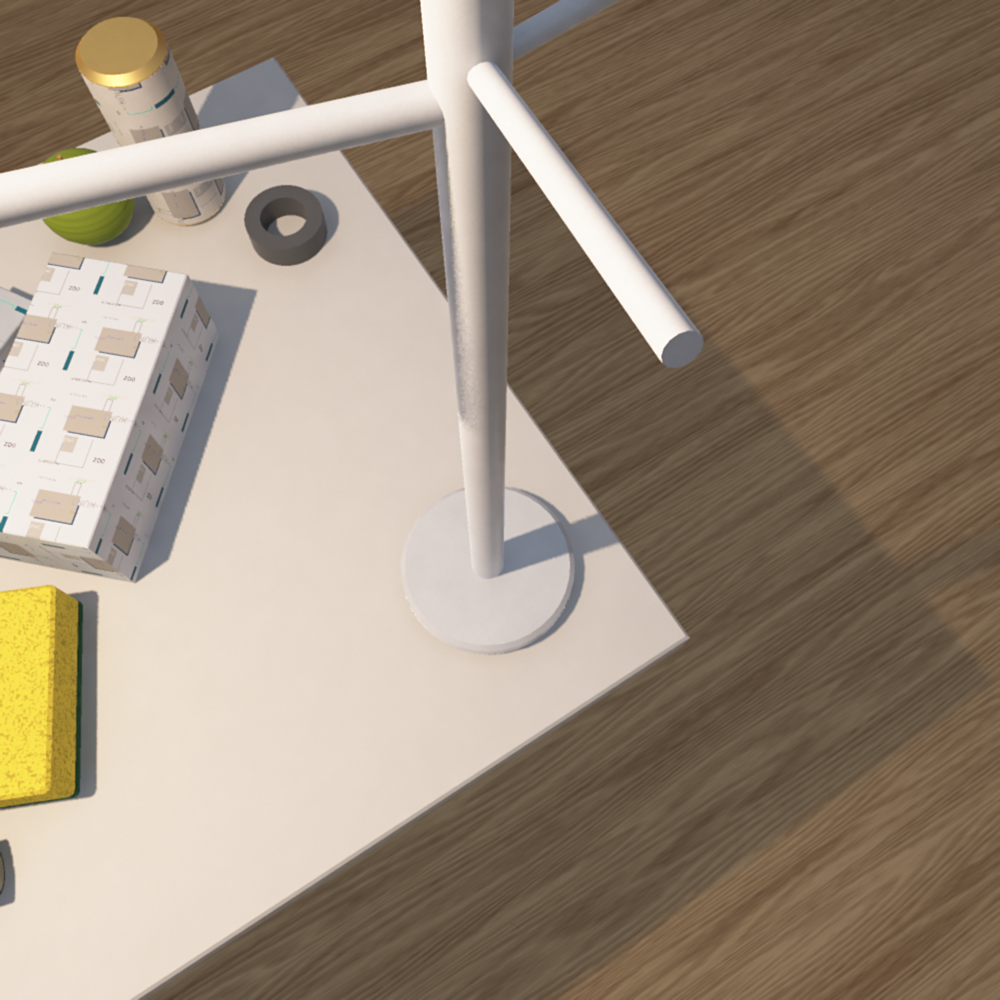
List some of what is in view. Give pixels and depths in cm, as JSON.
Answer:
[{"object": "can", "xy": [145, 104], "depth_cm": 55.0}]

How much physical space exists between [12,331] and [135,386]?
0.129 m

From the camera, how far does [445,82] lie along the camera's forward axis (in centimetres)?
19.9

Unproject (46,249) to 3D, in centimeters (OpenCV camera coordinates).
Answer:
(-31.7, -17.5, 64.9)

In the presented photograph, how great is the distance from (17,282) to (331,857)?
1.445ft

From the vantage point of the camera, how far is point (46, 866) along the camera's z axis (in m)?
0.505

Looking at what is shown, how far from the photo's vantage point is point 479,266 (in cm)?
25.8

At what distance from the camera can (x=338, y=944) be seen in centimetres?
126.4

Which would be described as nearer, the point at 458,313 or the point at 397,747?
the point at 458,313

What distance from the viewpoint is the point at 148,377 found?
0.534m

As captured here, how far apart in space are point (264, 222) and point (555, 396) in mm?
953

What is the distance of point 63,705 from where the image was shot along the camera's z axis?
1.679ft

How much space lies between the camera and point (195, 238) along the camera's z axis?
65.2cm

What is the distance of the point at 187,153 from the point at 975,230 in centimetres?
180.5

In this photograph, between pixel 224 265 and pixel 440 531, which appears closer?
pixel 440 531

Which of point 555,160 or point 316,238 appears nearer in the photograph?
point 555,160

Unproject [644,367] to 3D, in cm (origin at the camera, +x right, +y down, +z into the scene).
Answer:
(24.6, -22.6, 158.4)

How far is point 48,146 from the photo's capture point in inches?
68.92
